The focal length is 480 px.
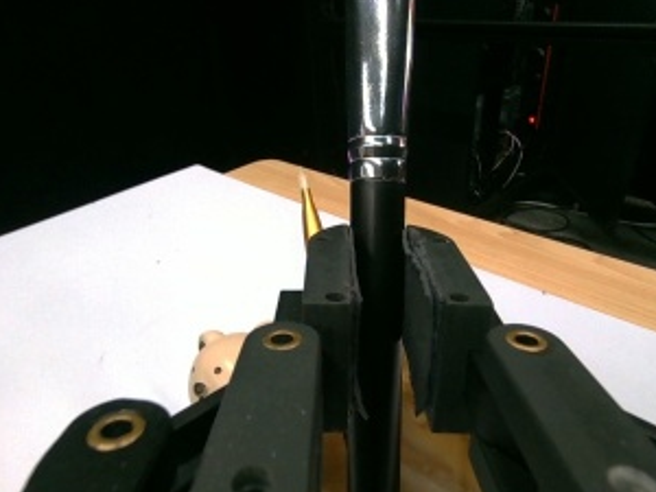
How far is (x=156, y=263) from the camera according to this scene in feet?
1.191

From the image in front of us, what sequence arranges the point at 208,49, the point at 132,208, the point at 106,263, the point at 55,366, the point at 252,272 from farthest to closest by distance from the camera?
the point at 208,49, the point at 132,208, the point at 106,263, the point at 252,272, the point at 55,366

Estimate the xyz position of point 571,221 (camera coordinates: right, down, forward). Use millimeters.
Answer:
(878, -87, 1691)

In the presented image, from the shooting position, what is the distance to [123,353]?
0.277 m

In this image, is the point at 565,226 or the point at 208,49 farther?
the point at 565,226

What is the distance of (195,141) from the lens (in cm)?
122.1

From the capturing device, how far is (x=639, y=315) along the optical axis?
0.291 metres

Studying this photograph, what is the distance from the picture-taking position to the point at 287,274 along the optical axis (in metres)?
0.333

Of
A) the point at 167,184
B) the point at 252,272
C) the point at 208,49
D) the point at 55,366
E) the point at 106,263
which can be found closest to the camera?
the point at 55,366

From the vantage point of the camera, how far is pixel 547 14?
1.659 metres

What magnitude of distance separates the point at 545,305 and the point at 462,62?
1221mm

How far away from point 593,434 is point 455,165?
1.511 m

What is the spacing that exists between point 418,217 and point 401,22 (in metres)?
0.347

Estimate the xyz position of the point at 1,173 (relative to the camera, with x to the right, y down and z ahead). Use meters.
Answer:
(-0.620, -0.137, 0.908)

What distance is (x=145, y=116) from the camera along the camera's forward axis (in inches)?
43.43

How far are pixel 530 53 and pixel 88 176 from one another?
60.26 inches

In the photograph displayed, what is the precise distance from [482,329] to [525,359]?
0.41 inches

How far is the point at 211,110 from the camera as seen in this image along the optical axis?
123.3 centimetres

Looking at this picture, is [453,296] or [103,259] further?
[103,259]

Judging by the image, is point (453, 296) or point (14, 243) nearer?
point (453, 296)

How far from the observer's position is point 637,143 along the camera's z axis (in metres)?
1.329

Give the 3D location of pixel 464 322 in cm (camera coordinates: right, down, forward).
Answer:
(2.1, 1.2, 7.2)

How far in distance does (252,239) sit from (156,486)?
33.4cm
